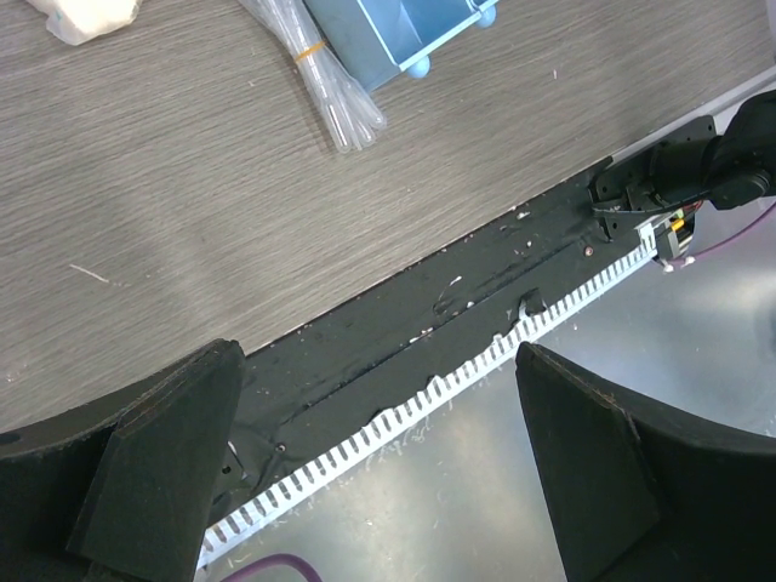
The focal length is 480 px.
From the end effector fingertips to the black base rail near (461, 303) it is 28.8 cm.
